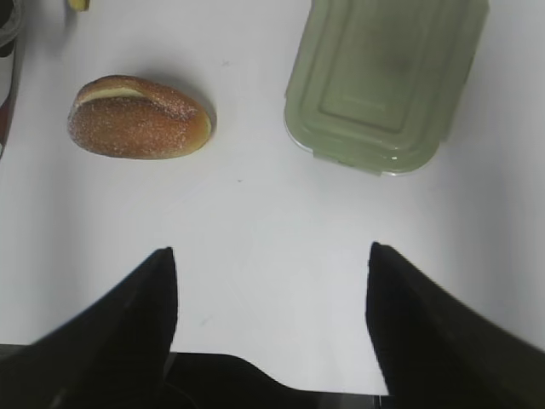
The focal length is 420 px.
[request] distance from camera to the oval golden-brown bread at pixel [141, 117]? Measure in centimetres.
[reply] ~30.3 centimetres
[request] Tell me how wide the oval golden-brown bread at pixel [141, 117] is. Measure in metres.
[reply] ~0.059 metres
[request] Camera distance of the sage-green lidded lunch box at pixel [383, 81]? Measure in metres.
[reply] ~0.259 metres
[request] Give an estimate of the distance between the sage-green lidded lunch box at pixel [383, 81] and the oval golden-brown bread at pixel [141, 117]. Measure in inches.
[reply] ~6.7 inches
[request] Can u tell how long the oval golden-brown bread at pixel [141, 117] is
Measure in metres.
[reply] ~0.107 metres
